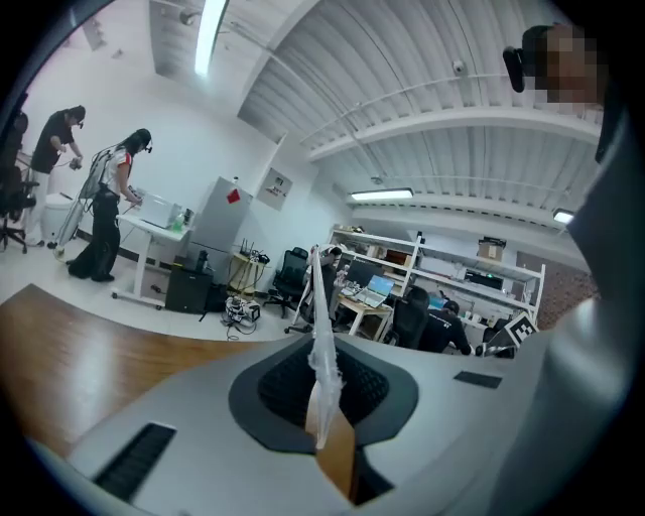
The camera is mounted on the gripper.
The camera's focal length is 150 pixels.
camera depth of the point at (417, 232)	143.8 inches
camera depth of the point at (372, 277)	91.7 inches
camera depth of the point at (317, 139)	90.8 inches
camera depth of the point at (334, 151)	88.2 inches
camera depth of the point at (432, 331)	43.1 inches
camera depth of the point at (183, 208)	66.8 inches
